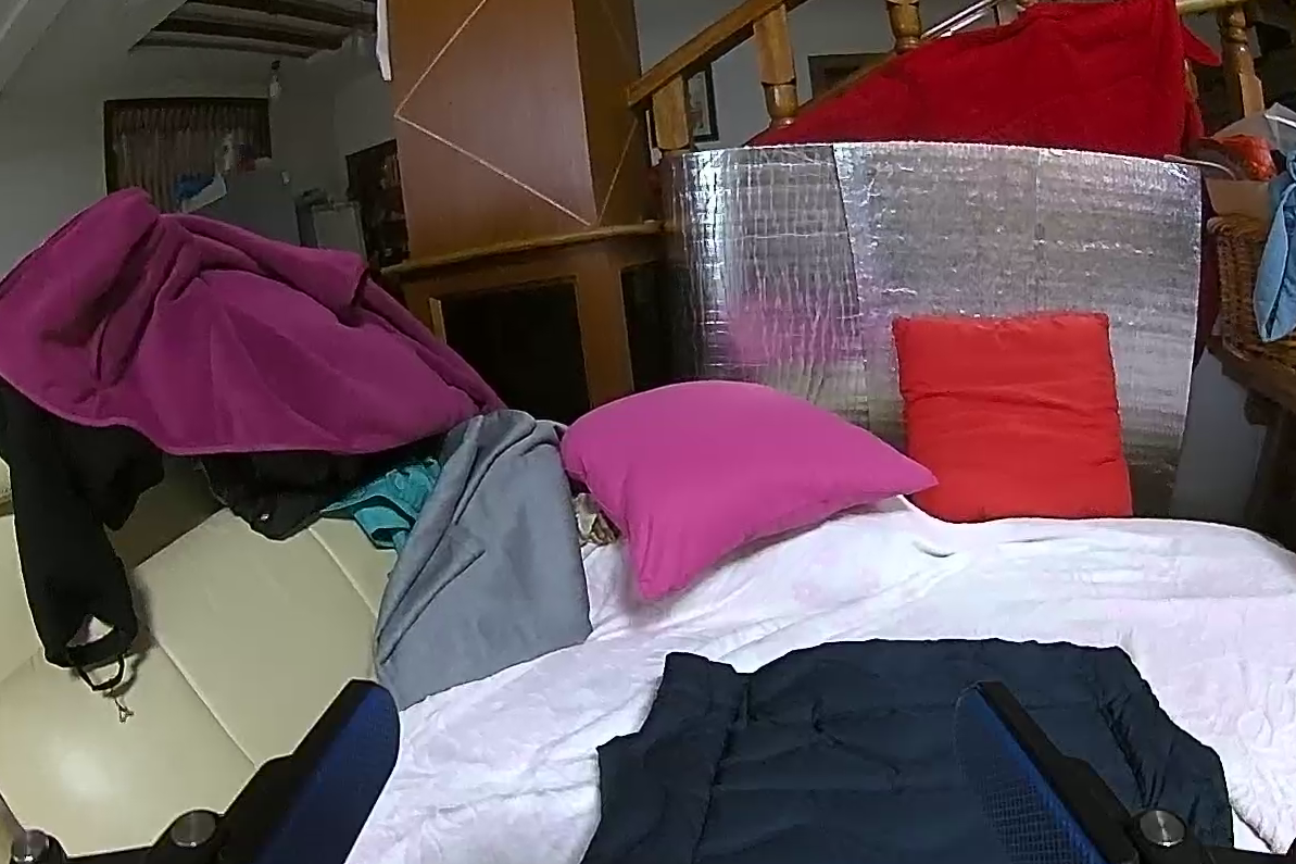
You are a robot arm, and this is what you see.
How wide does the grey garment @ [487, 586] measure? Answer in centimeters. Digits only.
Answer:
24.5
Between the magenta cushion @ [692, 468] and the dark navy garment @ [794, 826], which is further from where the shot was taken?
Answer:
magenta cushion
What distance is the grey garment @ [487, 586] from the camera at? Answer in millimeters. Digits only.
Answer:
802
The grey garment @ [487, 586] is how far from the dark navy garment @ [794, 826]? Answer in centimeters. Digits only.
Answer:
50.9
